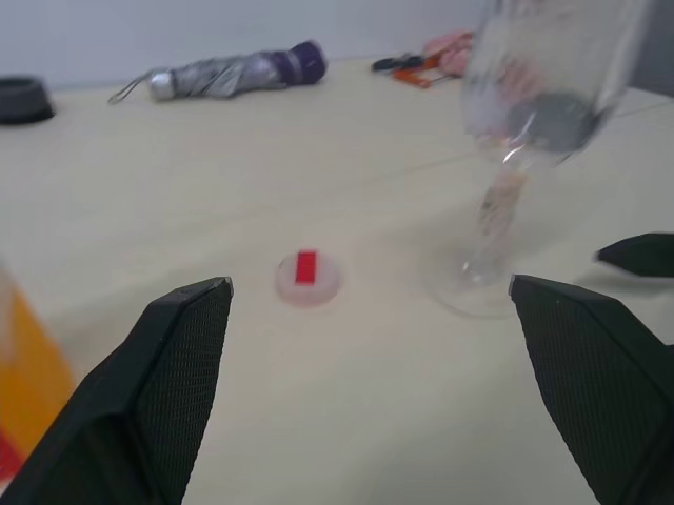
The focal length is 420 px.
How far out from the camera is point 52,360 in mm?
180

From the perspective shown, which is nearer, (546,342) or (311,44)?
(546,342)

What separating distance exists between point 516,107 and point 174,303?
0.596 ft

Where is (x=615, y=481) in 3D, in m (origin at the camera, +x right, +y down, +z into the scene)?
(0.045, 0.037, 0.066)

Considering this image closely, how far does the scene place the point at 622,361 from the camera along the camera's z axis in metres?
0.07

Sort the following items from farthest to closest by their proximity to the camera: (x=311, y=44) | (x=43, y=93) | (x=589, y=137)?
1. (x=311, y=44)
2. (x=43, y=93)
3. (x=589, y=137)

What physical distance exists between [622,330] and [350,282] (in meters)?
0.20

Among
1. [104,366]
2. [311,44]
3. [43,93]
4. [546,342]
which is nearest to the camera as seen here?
[104,366]

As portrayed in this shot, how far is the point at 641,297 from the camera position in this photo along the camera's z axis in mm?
261

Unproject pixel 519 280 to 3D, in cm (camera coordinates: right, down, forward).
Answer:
(4.5, 0.6, 10.2)

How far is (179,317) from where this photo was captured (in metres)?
0.07

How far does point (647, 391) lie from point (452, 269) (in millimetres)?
218

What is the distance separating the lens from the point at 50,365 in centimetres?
17.5

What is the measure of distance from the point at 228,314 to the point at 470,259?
0.22m

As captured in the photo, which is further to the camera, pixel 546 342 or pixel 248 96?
pixel 248 96

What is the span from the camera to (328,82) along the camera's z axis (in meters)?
0.60

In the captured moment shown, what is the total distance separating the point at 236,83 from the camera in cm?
51.8

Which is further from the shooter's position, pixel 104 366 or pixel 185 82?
pixel 185 82

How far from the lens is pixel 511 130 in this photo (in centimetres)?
20.2

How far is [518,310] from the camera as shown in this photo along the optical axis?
0.10 metres

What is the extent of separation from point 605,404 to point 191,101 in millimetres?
539

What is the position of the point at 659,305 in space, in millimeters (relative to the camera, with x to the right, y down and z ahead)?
(200, 32, 256)

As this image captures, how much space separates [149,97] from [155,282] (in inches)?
14.06
